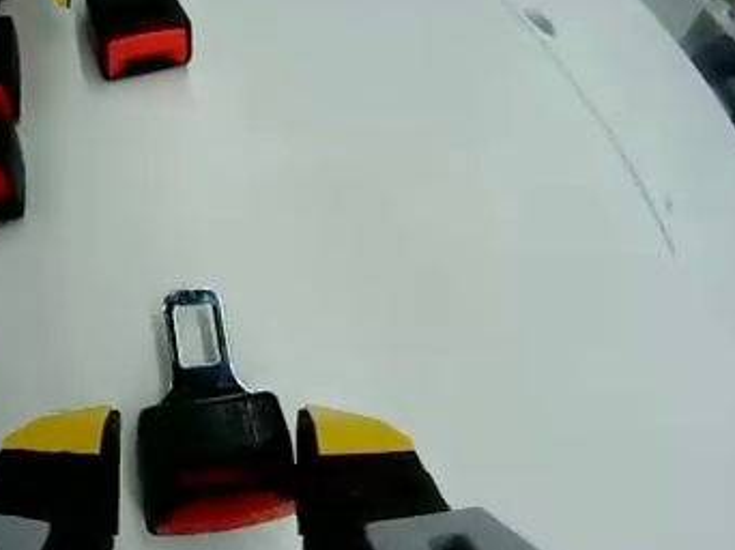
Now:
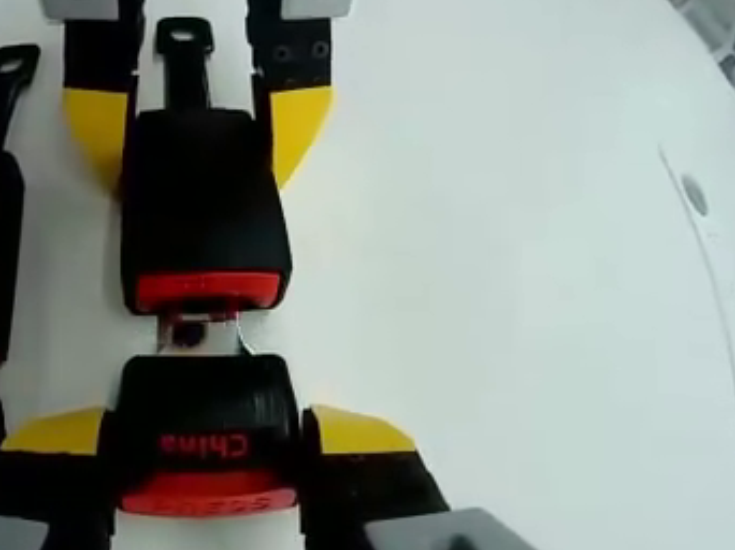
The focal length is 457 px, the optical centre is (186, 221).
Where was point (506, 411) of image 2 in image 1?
[356, 129]
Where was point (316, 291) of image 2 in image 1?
[201, 70]
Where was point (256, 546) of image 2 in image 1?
[191, 204]
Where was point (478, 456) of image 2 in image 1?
[340, 152]
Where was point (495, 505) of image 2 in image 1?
[368, 185]
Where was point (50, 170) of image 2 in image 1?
[24, 40]
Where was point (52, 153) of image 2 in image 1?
[23, 32]
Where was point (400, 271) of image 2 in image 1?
[257, 58]
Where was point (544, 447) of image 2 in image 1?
[401, 154]
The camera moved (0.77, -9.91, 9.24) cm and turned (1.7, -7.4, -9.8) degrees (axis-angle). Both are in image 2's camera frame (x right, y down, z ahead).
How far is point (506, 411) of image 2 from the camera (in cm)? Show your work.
In image 1: (356, 129)
Lens distortion: too large to triangulate
Estimated depth ≈ 13.4 cm
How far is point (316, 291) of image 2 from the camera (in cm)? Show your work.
In image 1: (201, 70)
Lens distortion: small
With the camera's turn undone = (201, 70) rotated by (-1.7, 7.4, 9.8) degrees = (285, 92)
Shift in y = 92 − 291 = -199 px
Pixels from centre = 92 − 221 = -129 px
Depth = (focal length × move down − pixels from centre × move ahead) / shift = (457 × (-9.91) − (-129) × 9.24) / (-199) = (-4528.87 − (-1191.96)) / (-199) = -3336.91 / (-199) = 16.8 cm
